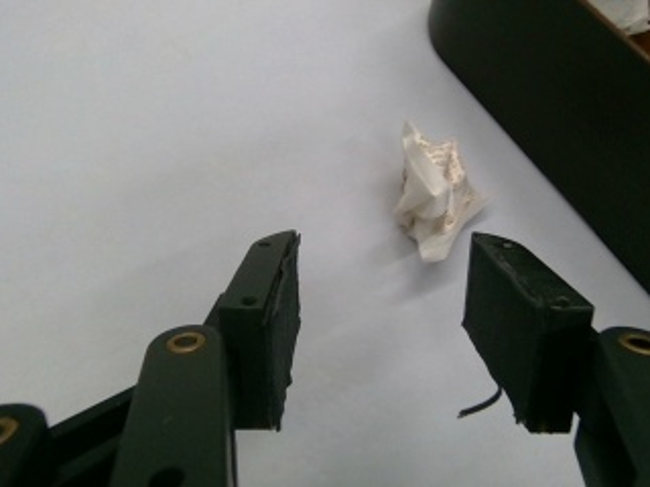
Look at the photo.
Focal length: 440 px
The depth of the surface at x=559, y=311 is 6.7 cm.
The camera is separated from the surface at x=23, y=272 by 16.0 cm.
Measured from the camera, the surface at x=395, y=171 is 17.8 cm away.
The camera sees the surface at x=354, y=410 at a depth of 14.1 cm.
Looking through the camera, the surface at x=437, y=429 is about 13.9 cm away.
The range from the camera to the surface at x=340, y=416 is 14.1 cm.
